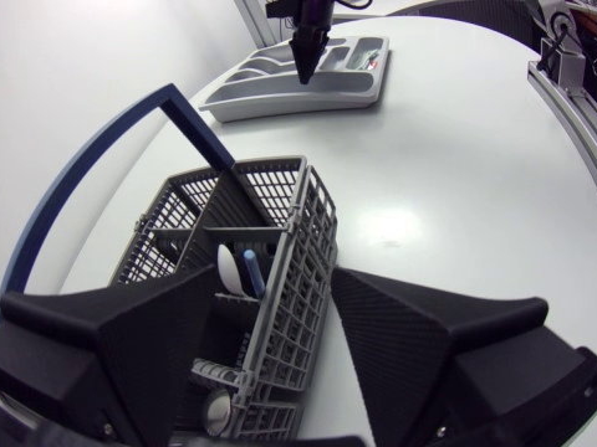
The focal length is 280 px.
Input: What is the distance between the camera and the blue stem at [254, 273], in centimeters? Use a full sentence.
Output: Along the camera's viewing axis, the blue stem at [254, 273] is 15 cm out.
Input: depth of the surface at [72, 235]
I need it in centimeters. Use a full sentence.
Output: The surface at [72, 235] sits 47 cm from the camera.
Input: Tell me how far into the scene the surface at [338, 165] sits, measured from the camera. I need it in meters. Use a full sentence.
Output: In camera coordinates, the surface at [338, 165] has a depth of 0.36 m.
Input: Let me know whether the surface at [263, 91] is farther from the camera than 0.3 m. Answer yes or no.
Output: Yes
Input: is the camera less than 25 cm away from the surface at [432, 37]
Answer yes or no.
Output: No
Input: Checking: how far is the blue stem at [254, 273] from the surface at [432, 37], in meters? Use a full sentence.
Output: Between the blue stem at [254, 273] and the surface at [432, 37], the distance is 0.69 m.
